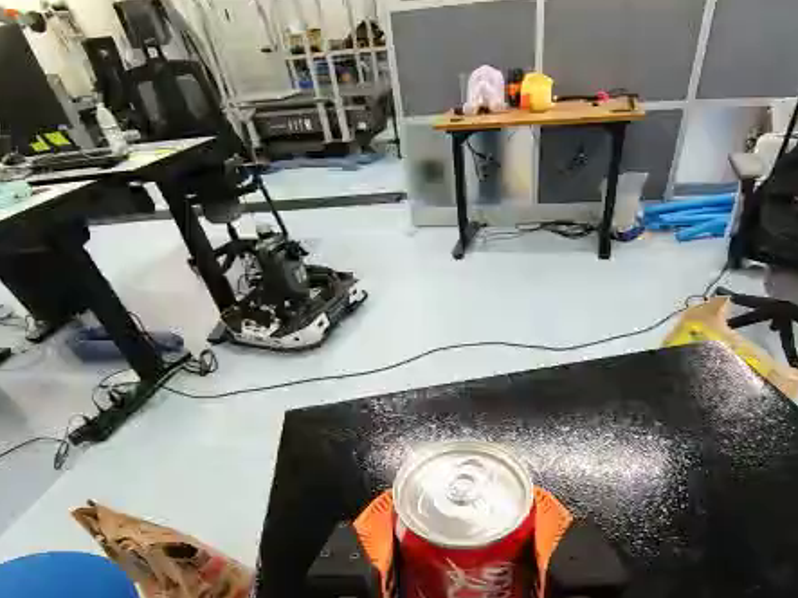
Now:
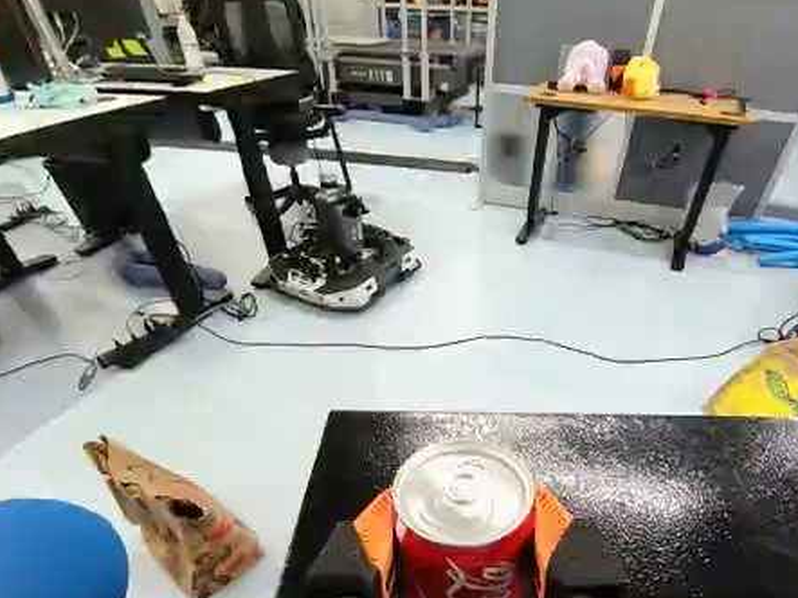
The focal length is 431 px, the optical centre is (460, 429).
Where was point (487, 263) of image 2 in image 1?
[430, 282]
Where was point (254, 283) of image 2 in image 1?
[210, 339]
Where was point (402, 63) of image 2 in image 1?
[318, 110]
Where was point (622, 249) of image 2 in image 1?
[552, 247]
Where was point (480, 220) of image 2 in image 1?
[416, 243]
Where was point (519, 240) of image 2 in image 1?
[456, 255]
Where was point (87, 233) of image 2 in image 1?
[36, 320]
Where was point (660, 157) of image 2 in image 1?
[568, 160]
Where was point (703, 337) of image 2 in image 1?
[637, 314]
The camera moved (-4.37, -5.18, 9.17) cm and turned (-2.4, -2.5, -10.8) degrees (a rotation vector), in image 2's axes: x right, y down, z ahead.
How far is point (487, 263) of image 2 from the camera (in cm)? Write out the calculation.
Same point in image 1: (430, 282)
Lens distortion: small
Without the rotation = (430, 282) rotated by (2.4, 2.5, 10.8) degrees = (479, 260)
Parallax in x = 479 - 487 = -8 px, too small to triangulate
Depth: about 234.1 cm
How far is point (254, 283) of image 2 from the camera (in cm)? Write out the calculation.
Same point in image 1: (210, 339)
Lens distortion: small
Without the rotation = (210, 339) rotated by (2.4, 2.5, 10.8) degrees = (254, 279)
Parallax in y = 279 - 283 = -4 px, too small to triangulate
Depth: about 208.1 cm
